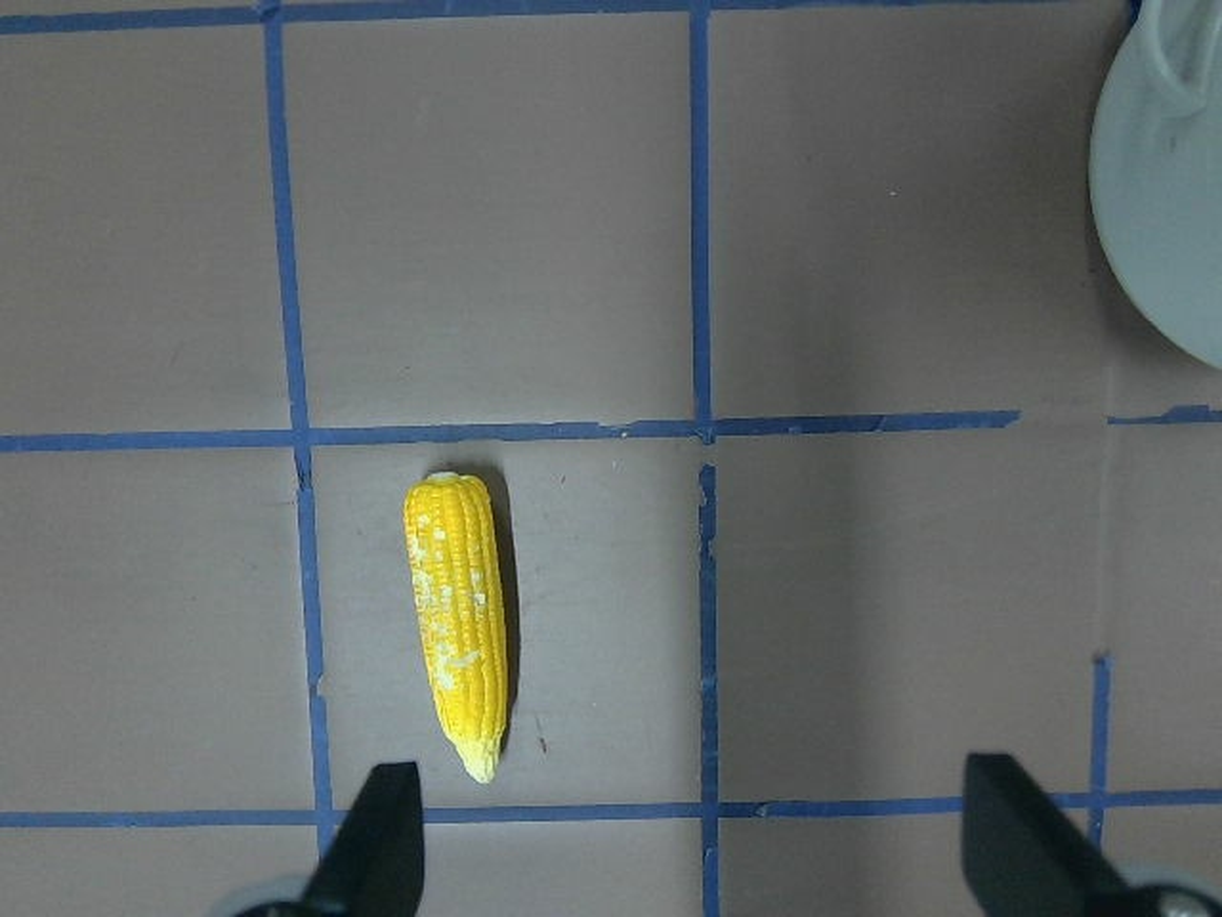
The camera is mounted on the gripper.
the corn real width ... 0.047 m
max dimension of the corn ... 0.185 m
